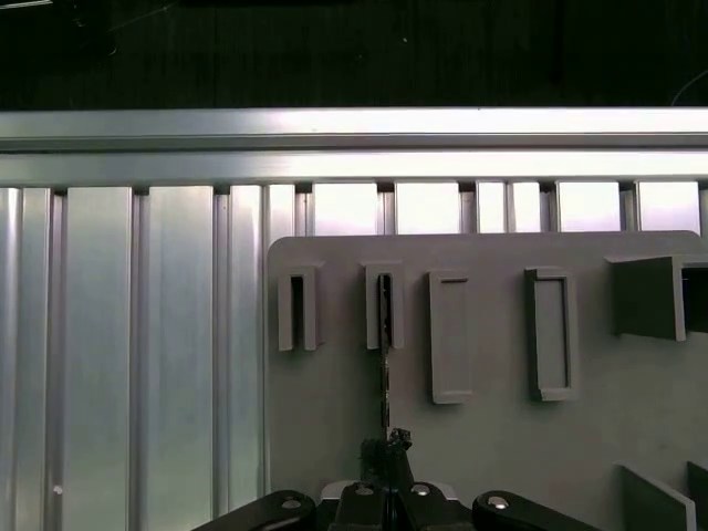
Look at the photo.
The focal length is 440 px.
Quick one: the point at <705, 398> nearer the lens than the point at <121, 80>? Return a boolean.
true
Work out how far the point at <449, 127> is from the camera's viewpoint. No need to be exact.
212 millimetres
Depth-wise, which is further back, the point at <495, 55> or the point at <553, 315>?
the point at <495, 55>
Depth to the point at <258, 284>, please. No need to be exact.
208 millimetres
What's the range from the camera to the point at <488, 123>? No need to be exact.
212 millimetres
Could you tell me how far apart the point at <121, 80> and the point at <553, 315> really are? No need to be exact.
1150 millimetres
